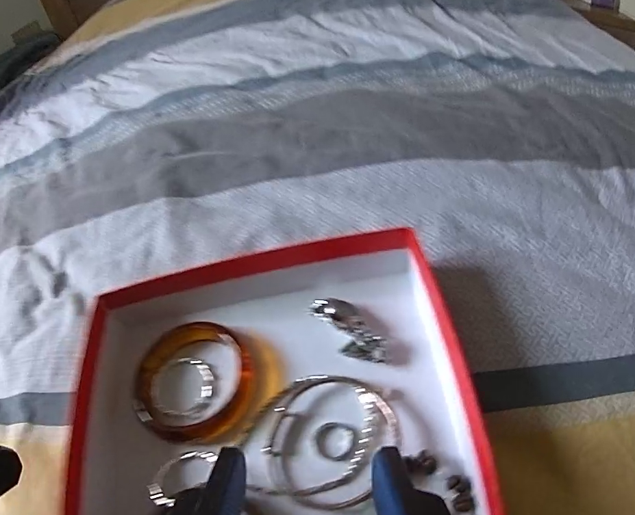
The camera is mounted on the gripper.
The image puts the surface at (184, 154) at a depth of 0.405 m.
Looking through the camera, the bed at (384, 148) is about 0.352 m away.
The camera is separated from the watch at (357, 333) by 0.232 m.
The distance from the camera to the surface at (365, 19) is 0.666 m.
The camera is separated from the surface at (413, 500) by 0.084 m.
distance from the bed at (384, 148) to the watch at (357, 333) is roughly 0.186 m
